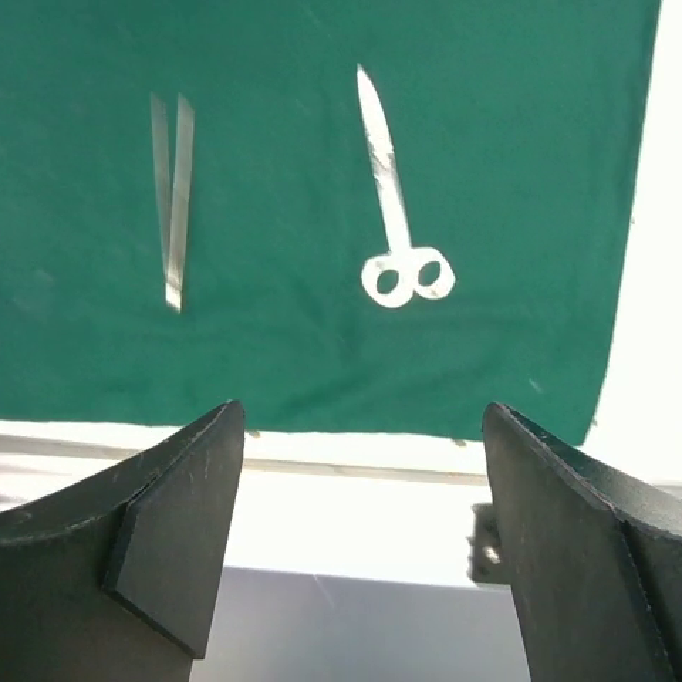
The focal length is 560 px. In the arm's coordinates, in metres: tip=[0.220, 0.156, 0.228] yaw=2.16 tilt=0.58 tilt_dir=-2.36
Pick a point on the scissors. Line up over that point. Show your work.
Scissors: at (405, 259)
Going straight down, the gripper lands at: (408, 276)
Gap right in the image ≈ -0.002 m
Gap up in the image ≈ 0.010 m
Image right, in the arm's axes = (cos(yaw), sin(yaw)) = (cos(2.16), sin(2.16)) = (-0.556, 0.831)
Image up, in the arm's axes = (-sin(yaw), cos(yaw)) = (-0.831, -0.556)
Move = gap right * image right + gap up * image up = -0.002 * (-0.556, 0.831) + 0.010 * (-0.831, -0.556) = (-0.007, -0.007) m
New position = tip + move = (0.220, 0.156) + (-0.007, -0.007) = (0.213, 0.149) m
Length of the move = sqrt((-0.007)^2 + (-0.007)^2) = 0.010 m
Already lined up (within 0.02 m)? 0.010 < 0.02, so yes
